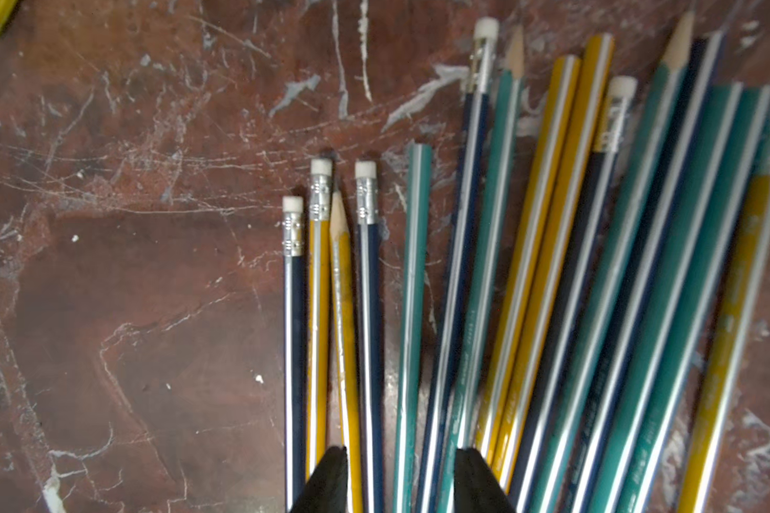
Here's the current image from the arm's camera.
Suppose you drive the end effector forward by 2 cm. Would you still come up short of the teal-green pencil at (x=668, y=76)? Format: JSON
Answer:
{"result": true}
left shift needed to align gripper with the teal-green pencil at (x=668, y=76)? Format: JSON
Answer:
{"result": false}
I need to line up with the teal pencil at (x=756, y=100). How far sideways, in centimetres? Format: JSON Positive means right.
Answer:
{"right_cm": 9.4}
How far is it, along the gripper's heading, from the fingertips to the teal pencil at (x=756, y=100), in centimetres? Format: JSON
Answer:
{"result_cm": 4.0}
